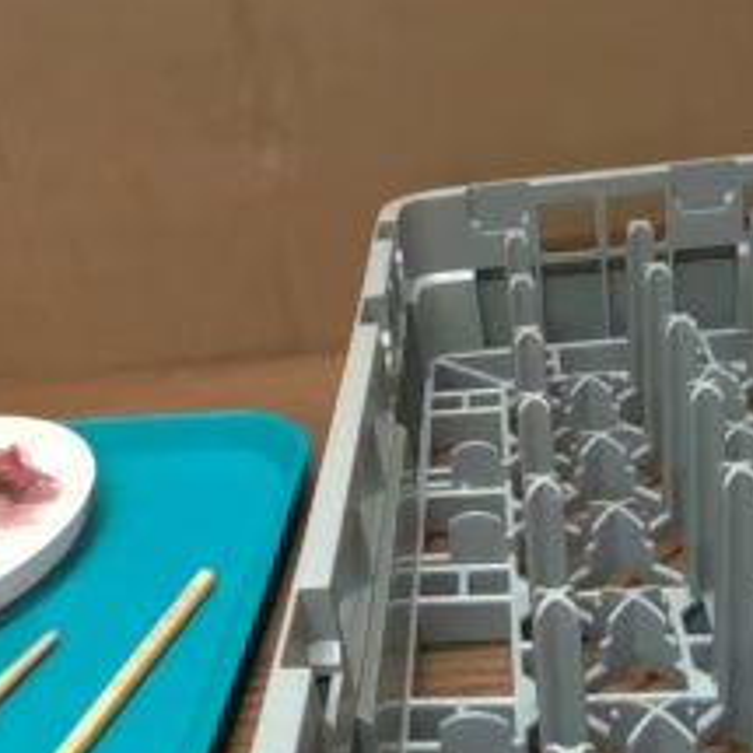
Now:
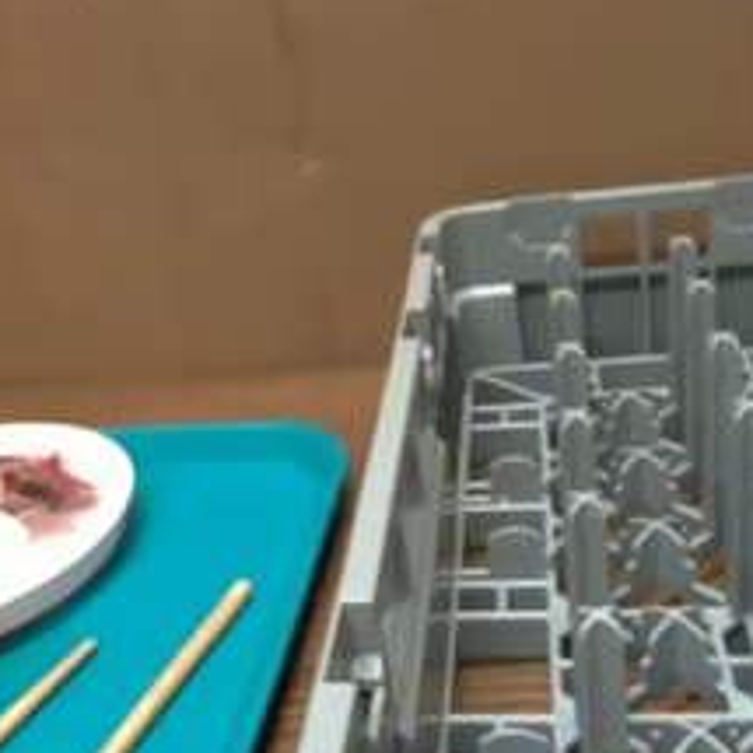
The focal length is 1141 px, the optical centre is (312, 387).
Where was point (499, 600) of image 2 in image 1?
[460, 584]
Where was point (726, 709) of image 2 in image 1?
[685, 687]
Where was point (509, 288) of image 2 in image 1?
[468, 274]
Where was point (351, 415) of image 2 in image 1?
[312, 402]
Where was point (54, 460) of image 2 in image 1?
[13, 452]
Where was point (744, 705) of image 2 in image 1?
[702, 683]
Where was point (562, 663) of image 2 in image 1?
[523, 646]
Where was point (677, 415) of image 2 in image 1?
[636, 397]
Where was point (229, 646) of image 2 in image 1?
[191, 635]
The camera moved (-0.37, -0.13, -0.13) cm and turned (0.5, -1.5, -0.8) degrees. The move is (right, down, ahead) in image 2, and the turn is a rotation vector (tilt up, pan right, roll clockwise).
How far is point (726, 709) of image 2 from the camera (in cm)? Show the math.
Match in image 1: (685, 687)
Lens distortion: small
Corrected for the turn = (685, 687) rotated by (-0.5, 1.5, 0.8) degrees = (715, 706)
Disparity in x = 715 - 726 = -11 px
Pixels from centre = 715 - 312 = 403 px
Depth = (focal length × move right - pixels from centre × move ahead) / disparity = (1141 × (-0.37) - 403 × (-0.13)) / (-11) = (-422.17 - (-52.39)) / (-11) = -369.78 / (-11) = 33.6 cm
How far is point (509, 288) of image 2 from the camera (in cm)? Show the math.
Match in image 1: (468, 274)
Lens distortion: small
Corrected for the turn = (468, 274) rotated by (-0.5, 1.5, 0.8) degrees = (500, 286)
Disparity in x = 500 - 509 = -9 px, too small to triangulate
Depth ≈ 56.1 cm
